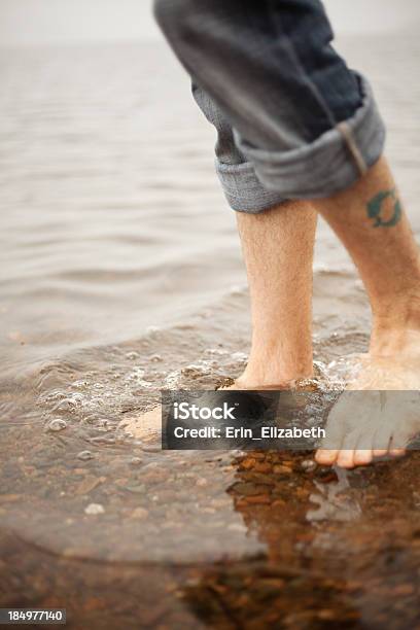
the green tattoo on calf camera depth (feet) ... 4.0
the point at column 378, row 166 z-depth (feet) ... 4.0
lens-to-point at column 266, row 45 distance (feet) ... 3.7
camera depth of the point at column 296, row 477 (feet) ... 4.4
